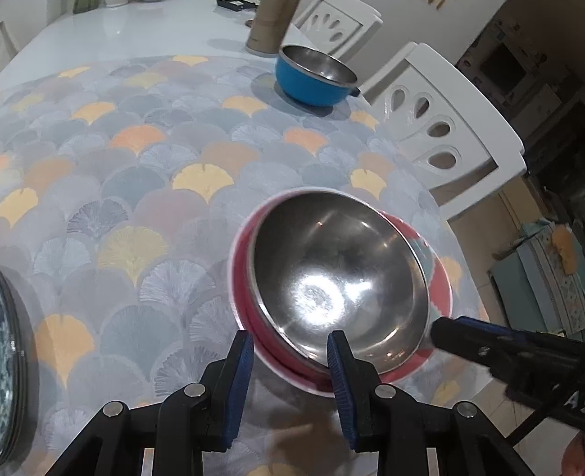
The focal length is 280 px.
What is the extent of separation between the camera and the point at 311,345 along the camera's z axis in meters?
0.144

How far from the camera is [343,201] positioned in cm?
18.2

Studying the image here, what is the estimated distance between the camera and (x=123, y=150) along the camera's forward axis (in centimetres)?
22.9

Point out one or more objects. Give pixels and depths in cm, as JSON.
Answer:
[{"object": "steel bowl", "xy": [336, 278], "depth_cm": 17.5}, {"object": "red bowl", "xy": [437, 278], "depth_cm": 17.0}]

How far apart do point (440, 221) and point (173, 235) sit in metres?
0.327

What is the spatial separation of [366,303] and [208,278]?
0.114 metres

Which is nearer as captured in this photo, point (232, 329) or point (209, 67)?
point (232, 329)

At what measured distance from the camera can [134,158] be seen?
0.229 meters

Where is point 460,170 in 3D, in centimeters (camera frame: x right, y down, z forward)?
(28.1, -12.0, 39.6)

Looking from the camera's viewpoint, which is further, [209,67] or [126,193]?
[209,67]

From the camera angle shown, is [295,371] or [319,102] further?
[319,102]

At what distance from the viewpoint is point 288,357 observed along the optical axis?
12.0 cm

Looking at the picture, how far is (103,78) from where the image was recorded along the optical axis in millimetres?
278

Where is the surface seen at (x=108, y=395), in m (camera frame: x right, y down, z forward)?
(-0.121, 0.099, 0.129)

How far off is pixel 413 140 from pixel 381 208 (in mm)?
254

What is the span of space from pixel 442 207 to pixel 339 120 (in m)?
0.218

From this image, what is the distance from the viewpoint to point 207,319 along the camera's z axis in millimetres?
182

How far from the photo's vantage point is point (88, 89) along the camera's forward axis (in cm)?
25.9
